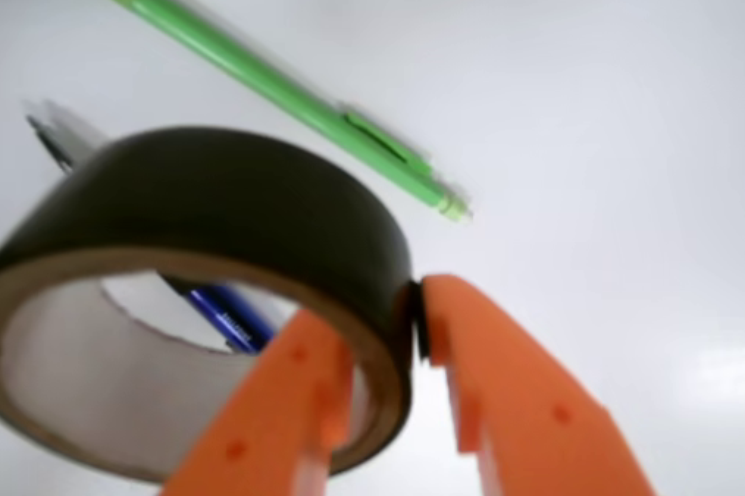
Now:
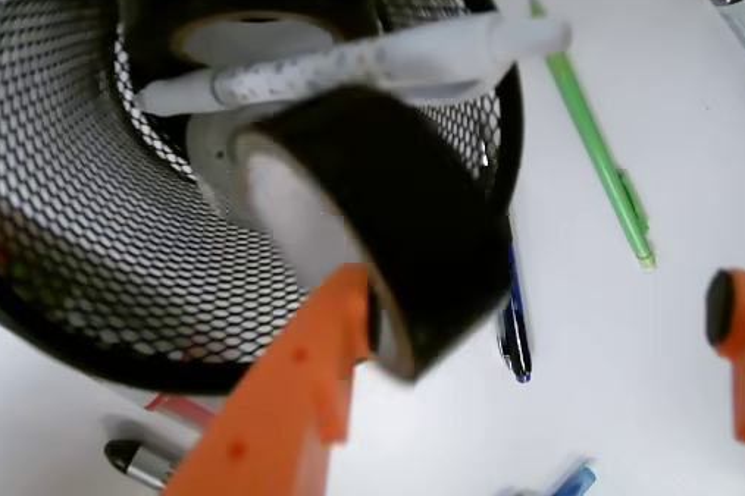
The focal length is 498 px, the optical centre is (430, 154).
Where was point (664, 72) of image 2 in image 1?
out of view
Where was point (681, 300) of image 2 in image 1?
[543, 237]
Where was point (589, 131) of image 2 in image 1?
[239, 68]
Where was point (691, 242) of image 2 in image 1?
[515, 159]
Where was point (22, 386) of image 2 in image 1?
out of view
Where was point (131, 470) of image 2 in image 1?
out of view
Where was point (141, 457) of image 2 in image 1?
out of view
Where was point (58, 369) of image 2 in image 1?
out of view
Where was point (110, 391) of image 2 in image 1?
out of view
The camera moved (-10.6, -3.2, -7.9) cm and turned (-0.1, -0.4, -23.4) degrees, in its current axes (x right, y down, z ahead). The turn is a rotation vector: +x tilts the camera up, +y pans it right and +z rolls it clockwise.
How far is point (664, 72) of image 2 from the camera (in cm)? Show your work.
Match in image 1: out of view, so can't triangulate
Depth ~ 22.3 cm
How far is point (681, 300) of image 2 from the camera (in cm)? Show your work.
Match in image 1: (543, 237)
Lens distortion: small
With the camera's turn undone = (543, 237) rotated by (0.1, 0.4, 23.4) degrees = (504, 275)
Shift in x = 504 - 681 = -177 px
Pixels from centre = 504 - 430 = 74 px
Depth = (focal length * move right - pixels from centre * move ahead) / shift = (498 * (-10.6) - 74 * (-7.9)) / (-177) = (-5278.8 - (-584.6)) / (-177) = -4694.2 / (-177) = 26.5 cm
